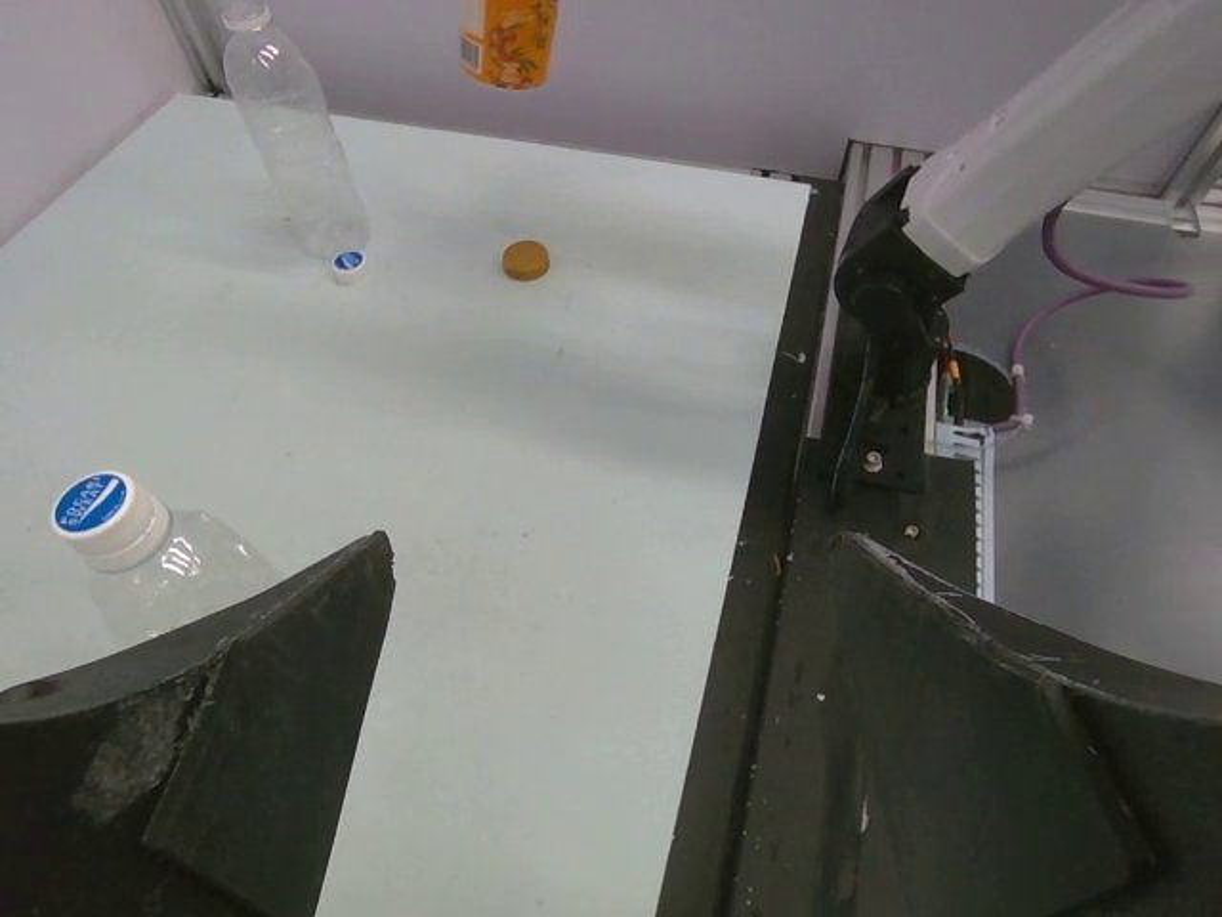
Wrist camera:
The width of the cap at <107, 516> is 4 centimetres.
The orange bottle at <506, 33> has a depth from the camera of 49 centimetres.
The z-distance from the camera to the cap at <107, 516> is 26 centimetres.
